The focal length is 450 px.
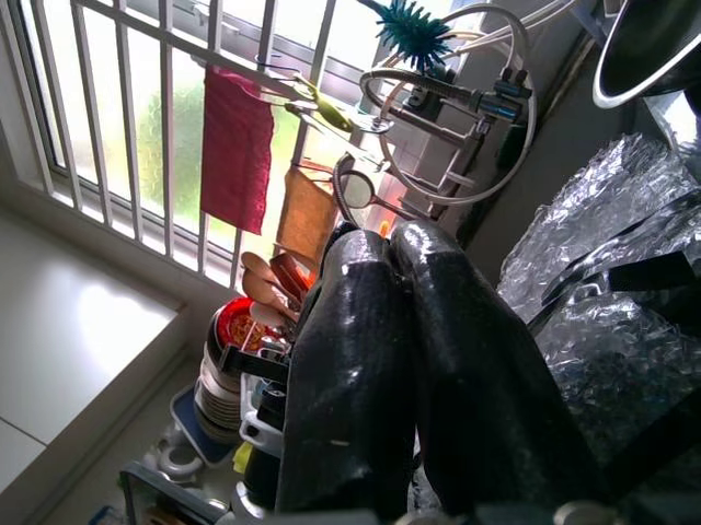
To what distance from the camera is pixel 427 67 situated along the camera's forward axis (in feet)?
1.61

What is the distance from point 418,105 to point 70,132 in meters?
0.99

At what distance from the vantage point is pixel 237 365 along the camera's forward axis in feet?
0.76

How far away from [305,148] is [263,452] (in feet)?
2.27

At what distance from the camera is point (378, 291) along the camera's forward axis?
6.6 cm

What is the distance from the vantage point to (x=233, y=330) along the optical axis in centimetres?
105.0

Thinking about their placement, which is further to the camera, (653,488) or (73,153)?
(73,153)

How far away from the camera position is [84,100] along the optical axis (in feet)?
3.41

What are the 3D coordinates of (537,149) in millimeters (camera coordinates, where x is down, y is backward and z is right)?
(-150, -598, 263)

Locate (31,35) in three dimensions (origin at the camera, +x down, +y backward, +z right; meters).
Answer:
(-0.529, -1.038, -0.746)

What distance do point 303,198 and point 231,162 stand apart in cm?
18.0

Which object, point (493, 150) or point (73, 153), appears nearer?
point (493, 150)

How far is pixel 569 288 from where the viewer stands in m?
0.17

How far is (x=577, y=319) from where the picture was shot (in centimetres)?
15.5

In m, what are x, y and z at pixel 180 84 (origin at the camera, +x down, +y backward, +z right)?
(-0.372, -0.933, -0.355)

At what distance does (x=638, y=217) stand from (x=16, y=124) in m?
1.46

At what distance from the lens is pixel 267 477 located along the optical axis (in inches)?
8.98

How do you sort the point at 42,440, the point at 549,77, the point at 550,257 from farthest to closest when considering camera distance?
the point at 42,440 > the point at 549,77 > the point at 550,257

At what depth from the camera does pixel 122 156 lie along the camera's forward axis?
3.773 ft

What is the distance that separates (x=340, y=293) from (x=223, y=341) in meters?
1.03

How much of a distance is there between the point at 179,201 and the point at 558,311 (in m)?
1.15

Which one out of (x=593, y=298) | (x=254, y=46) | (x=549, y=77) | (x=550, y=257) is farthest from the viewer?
(x=254, y=46)

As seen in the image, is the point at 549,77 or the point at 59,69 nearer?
the point at 549,77
